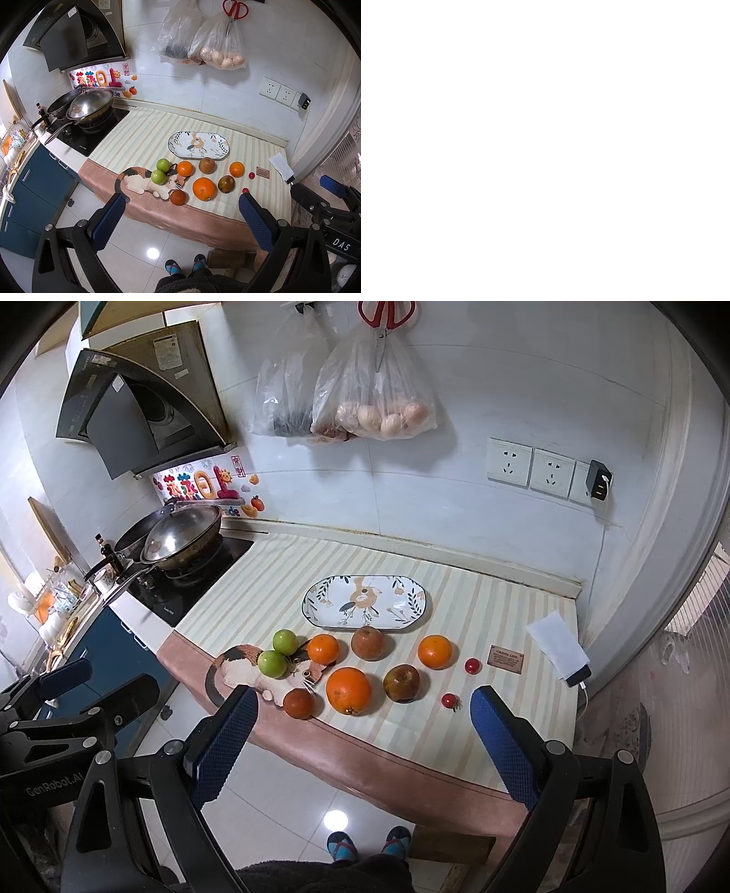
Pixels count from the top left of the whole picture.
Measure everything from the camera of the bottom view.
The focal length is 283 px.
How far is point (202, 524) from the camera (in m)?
0.745
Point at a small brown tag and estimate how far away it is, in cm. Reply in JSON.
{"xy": [504, 659], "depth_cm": 50.6}
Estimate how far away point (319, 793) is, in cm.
102.4
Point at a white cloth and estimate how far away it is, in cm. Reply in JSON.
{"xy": [559, 650], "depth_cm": 48.0}
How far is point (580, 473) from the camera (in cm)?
36.9
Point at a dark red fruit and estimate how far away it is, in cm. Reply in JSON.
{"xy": [300, 704], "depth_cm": 46.1}
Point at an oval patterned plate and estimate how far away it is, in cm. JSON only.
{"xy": [365, 600], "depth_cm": 64.9}
